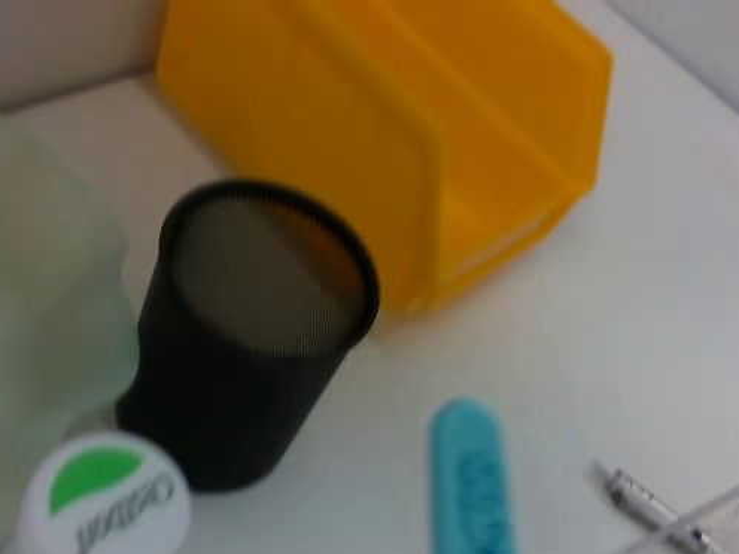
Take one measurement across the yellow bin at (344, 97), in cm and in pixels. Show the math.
Actual size ≈ 19.7 cm
Edge pixels: (224, 156), (598, 156)
Apparent size = 598 - 224 = 374 px
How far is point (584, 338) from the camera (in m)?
0.513
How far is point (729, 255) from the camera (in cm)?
60.2
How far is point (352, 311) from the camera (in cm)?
33.9
